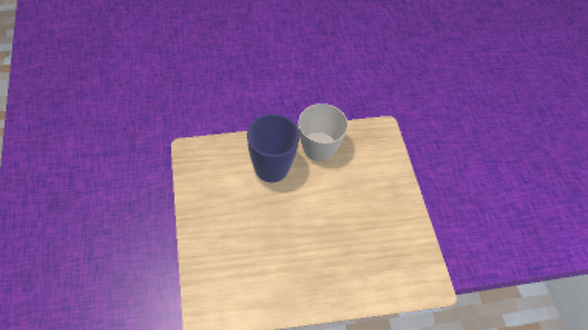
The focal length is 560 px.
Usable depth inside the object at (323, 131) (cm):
5.6 cm
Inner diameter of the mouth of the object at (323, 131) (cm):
6.8 cm
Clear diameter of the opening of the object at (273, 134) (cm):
6.6 cm
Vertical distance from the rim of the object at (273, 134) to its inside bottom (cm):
8.2 cm
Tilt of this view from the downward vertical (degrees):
33°
